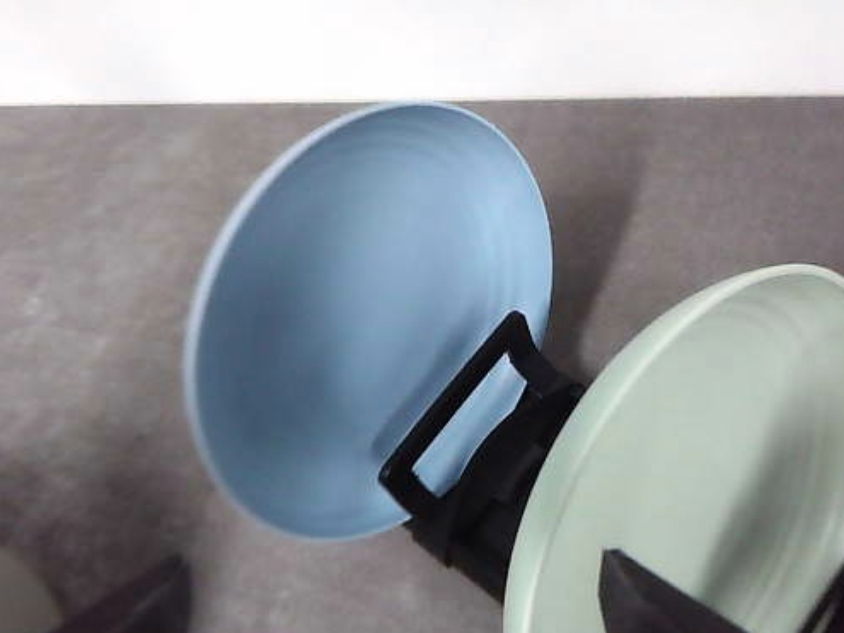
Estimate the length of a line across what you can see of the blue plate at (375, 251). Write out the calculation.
Physical size ≈ 19.1 cm
Edges: (225, 490), (495, 130)
Size in pixels = sqrt((495 - 225)^2 + (490 - 130)^2) = 450 px
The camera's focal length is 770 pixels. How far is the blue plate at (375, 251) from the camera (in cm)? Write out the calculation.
Depth = focal length * physical size / size in pixels = 770 * 19.1 / 450 = 32.7 cm
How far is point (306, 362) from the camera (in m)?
0.343
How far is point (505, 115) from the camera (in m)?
0.528
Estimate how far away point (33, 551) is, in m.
0.478
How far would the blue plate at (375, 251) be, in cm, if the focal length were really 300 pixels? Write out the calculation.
Depth = focal length * physical size / size in pixels = 300 * 19.1 / 450 = 12.7 cm
